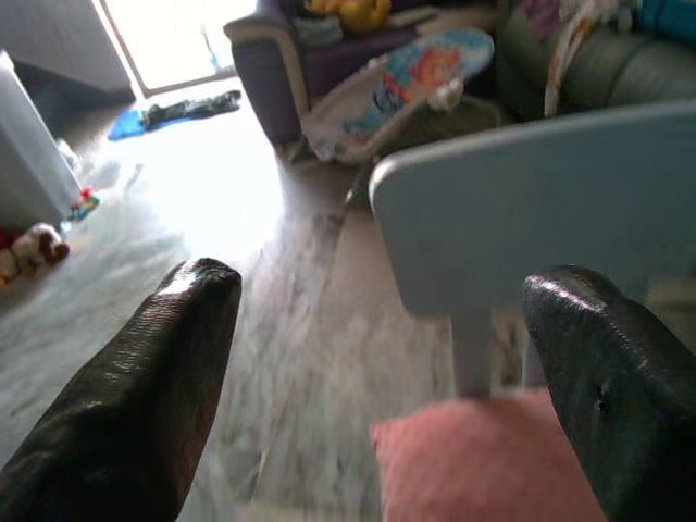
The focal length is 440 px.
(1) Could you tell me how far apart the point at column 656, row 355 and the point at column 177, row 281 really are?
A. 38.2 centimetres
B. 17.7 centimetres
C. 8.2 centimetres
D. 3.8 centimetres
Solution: C. 8.2 centimetres
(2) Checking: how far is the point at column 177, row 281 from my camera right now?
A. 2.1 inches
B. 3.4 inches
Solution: B. 3.4 inches
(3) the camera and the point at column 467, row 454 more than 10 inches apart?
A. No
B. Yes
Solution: B. Yes
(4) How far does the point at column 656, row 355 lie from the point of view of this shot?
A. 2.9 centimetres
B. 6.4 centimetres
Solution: B. 6.4 centimetres
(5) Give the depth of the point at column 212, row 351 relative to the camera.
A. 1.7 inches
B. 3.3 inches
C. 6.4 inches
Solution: B. 3.3 inches
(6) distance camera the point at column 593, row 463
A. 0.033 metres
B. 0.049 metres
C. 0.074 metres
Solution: C. 0.074 metres
